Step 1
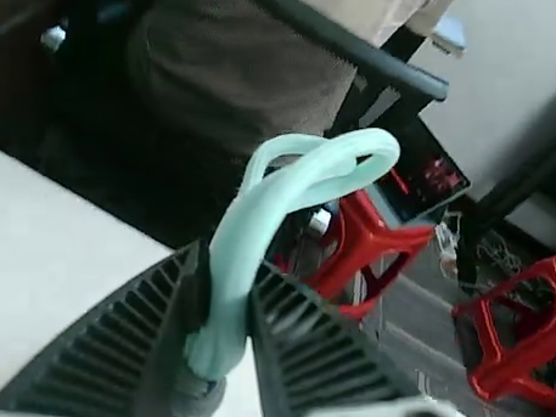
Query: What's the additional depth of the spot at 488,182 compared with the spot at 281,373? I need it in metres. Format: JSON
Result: {"answer_m": 2.116}
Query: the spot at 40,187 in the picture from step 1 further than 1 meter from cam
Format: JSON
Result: {"answer": false}
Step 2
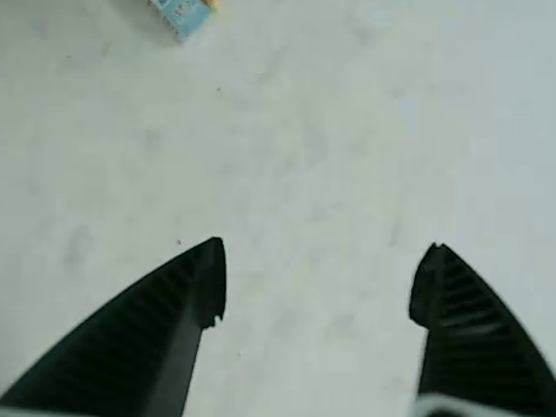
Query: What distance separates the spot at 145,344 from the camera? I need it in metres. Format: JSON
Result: {"answer_m": 0.100}
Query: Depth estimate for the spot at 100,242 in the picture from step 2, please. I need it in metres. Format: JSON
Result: {"answer_m": 0.248}
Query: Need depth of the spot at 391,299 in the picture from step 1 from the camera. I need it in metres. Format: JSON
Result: {"answer_m": 1.841}
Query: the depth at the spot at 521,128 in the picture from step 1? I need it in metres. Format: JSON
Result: {"answer_m": 2.059}
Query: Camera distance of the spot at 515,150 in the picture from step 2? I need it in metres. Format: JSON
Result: {"answer_m": 0.328}
